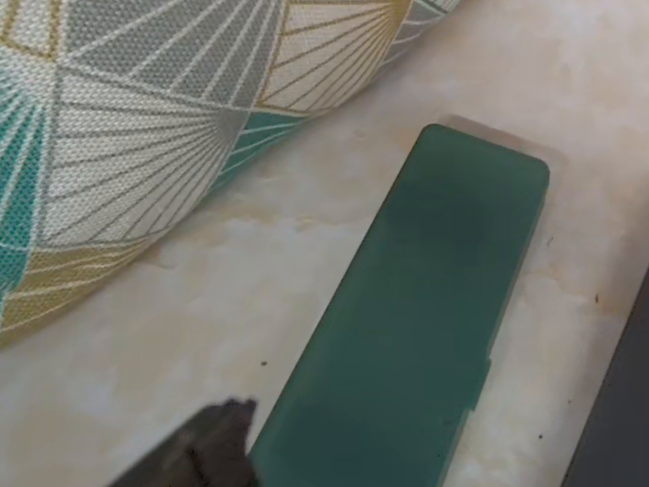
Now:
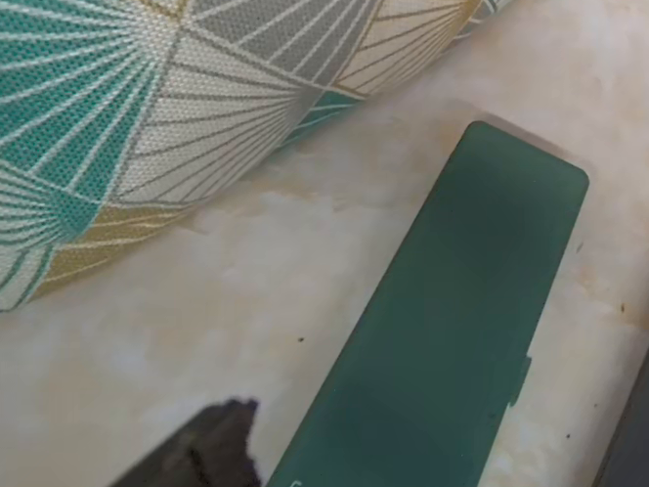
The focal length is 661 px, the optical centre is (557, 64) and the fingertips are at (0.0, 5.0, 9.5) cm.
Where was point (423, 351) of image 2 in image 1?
[377, 363]
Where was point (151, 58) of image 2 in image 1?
[36, 100]
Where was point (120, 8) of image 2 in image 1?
out of view
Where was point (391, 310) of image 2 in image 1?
[345, 326]
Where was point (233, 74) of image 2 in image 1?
[134, 107]
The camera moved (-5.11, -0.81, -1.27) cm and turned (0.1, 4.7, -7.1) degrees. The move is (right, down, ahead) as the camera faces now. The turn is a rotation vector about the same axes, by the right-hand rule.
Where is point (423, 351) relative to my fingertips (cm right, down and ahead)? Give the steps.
Same point in image 1: (377, 363)
Lens distortion: small
Corrected for the turn = (377, 363) rotated by (-0.1, -4.7, 7.1) degrees = (280, 344)
Disparity in x = 280 - 423 = -143 px
Pixels from centre = 280 - 557 = -277 px
Depth = (focal length · move right - pixels from centre · move ahead) / disparity = (661 · (-5.11) - (-277) · (-1.27)) / (-143) = (-3377.71 - 351.79) / (-143) = -3729.5 / (-143) = 26.1 cm
Right of the camera ≈ -5.3 cm
Down from the camera ≈ 10.6 cm
From the fingertips = (right, down, depth) - fingertips = (-5.3, 10.6, 26.1) - (0.0, 5.0, 9.5) = (-5.3, 5.6, 16.6) cm
Between the fingers? no
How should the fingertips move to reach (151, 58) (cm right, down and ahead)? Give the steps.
Same point in image 1: (36, 100)
Lens distortion: small
Corrected for the turn = (36, 100) rotated by (-0.1, -4.7, 7.1) degrees = (-59, 31)
Disparity in x = -59 - 151 = -210 px
Pixels from centre = -59 - 557 = -616 px
Depth = (focal length · move right - pixels from centre · move ahead) / disparity = (661 · (-5.11) - (-616) · (-1.27)) / (-210) = (-3377.71 - 782.32) / (-210) = -4160.03 / (-210) = 19.8 cm
Right of the camera = (x - centre x) · depth / focal length = (151 - 557) · 19.8 / 661 = -12.2 cm
Down from the camera = (y - centre y) · depth / focal length = (58 - 64) · 19.8 / 661 = -0.2 cm
From the fingertips = (right, down, depth) - fingertips = (-12.2, -0.2, 19.8) - (0.0, 5.0, 9.5) = (-12.2, -5.2, 10.3) cm
Between the fingers? no
